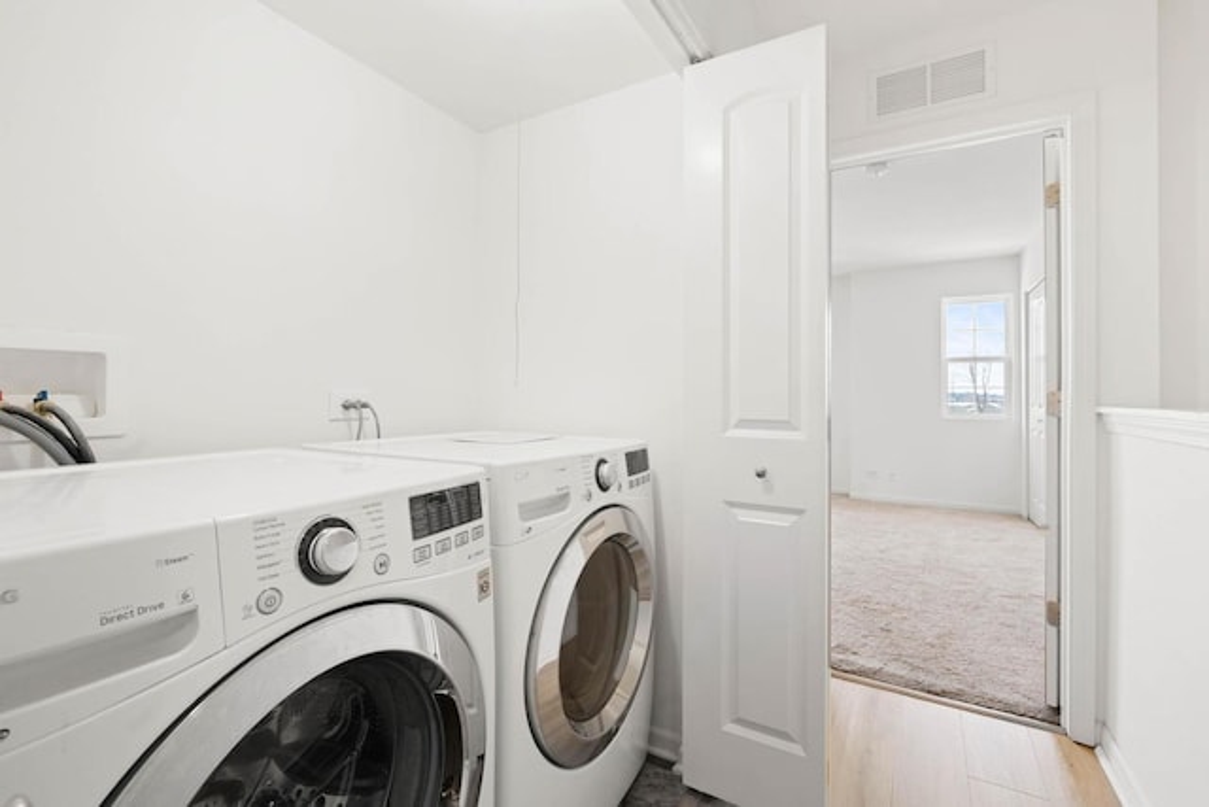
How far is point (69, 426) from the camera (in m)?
1.066
